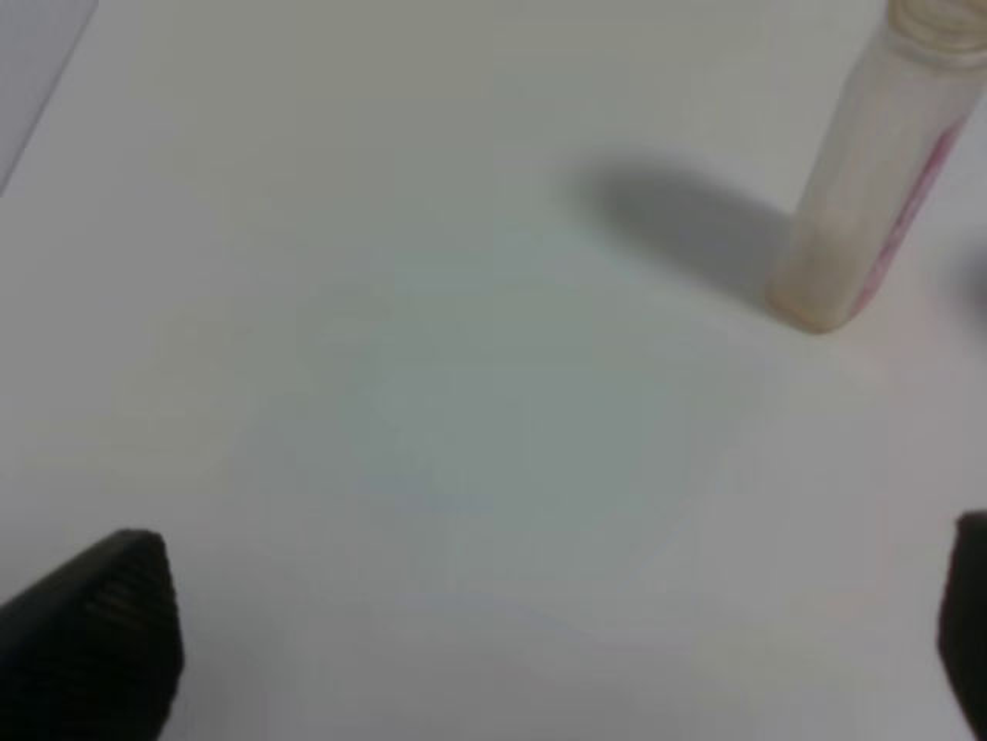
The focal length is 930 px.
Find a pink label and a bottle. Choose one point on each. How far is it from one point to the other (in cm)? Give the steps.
Pink label: pixel (944, 145), depth ~ 31.7 cm
Bottle: pixel (916, 84), depth ~ 29.4 cm
Difference in the image plane ~ 2.4 cm
Depth difference = 31.7 - 29.4 = 2.3 cm
Distance = sqrt(difference in the image plane**2 + depth difference**2) = sqrt(2.4**2 + 2.3**2) = 3.3 cm
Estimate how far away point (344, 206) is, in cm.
43.4
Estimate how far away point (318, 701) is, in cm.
29.5
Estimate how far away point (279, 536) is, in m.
0.33
